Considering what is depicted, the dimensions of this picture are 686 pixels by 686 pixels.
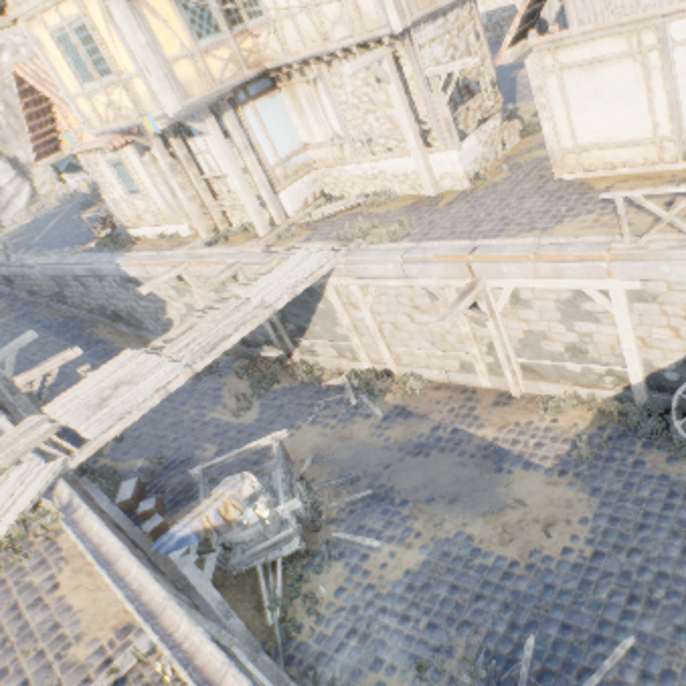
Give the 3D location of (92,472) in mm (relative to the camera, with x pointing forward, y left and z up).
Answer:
(18538, 6319, -3335)

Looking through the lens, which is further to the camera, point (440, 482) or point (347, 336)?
point (347, 336)

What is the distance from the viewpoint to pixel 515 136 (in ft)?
56.4

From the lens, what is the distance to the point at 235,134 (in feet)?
56.7

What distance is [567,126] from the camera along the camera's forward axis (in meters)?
13.1

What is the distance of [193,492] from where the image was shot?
16.0 meters

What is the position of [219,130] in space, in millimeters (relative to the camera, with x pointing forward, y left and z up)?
(17007, 2973, 5421)

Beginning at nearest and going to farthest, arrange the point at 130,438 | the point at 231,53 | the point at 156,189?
the point at 231,53 < the point at 130,438 < the point at 156,189

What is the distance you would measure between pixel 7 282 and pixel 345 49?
2064cm

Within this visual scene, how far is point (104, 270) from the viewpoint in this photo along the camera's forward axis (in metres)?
23.0

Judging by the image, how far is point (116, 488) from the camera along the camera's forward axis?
1741 cm

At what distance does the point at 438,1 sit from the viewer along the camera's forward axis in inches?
576

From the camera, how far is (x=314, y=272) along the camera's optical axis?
14797 millimetres

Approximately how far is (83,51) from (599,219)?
12.6 meters

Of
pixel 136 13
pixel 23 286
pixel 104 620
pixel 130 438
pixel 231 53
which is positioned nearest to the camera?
pixel 104 620

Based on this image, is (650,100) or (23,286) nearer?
(650,100)

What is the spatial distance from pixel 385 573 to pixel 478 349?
503 centimetres

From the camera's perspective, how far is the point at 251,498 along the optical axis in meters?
10.6

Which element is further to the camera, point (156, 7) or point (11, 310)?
point (11, 310)

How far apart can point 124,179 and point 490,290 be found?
49.2 feet

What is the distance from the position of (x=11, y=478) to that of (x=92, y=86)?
32.2 feet

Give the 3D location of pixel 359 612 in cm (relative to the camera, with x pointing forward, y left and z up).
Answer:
(1102, -36, -443)

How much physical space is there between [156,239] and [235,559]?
1419cm
